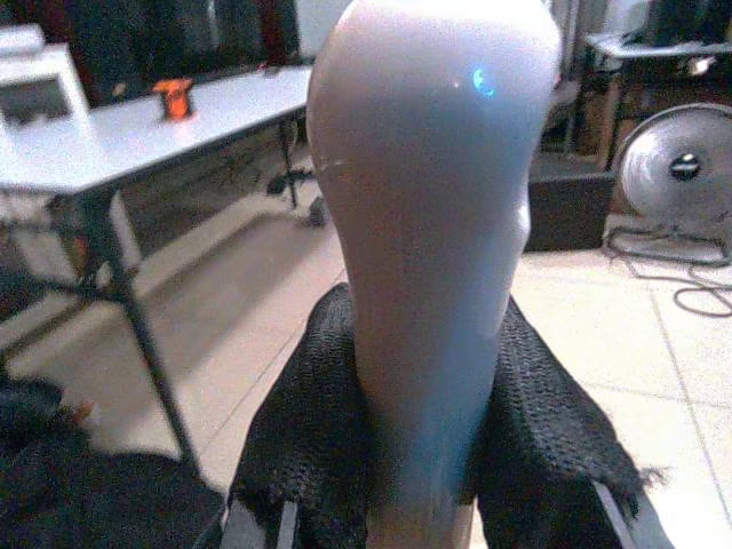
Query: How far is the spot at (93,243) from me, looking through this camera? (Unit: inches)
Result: Approximately 29.8 in
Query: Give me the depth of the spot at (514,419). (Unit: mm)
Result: Approximately 60 mm
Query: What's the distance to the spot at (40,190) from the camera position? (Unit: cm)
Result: Approximately 67.3 cm
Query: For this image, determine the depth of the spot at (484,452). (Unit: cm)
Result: Approximately 6.6 cm
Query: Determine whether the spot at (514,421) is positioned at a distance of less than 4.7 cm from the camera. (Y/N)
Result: N
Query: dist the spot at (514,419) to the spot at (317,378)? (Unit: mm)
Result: Approximately 26 mm
